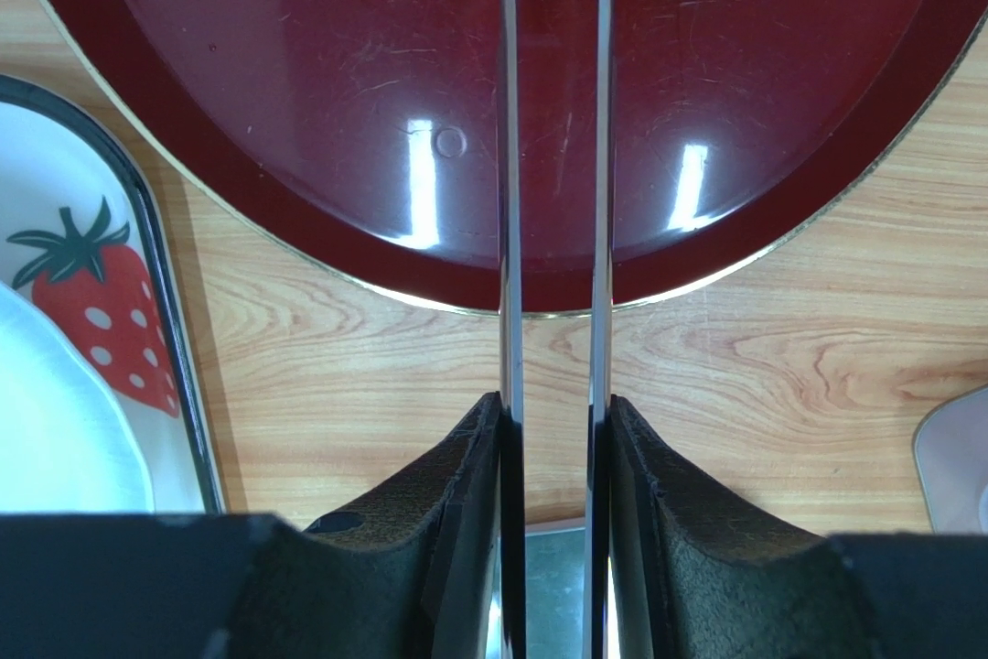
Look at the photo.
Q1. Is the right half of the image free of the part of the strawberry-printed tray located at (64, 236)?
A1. Yes.

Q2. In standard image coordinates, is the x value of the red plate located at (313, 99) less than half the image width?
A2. Yes.

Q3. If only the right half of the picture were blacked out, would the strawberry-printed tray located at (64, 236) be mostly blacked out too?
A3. No.

